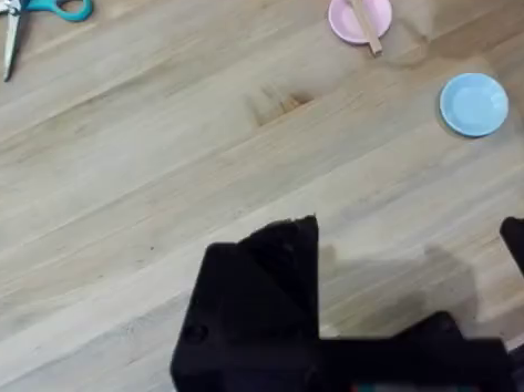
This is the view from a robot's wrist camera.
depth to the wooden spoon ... 49.6 centimetres.
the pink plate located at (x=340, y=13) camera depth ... 51.2 centimetres.
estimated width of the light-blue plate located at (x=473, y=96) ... 7.9 centimetres.
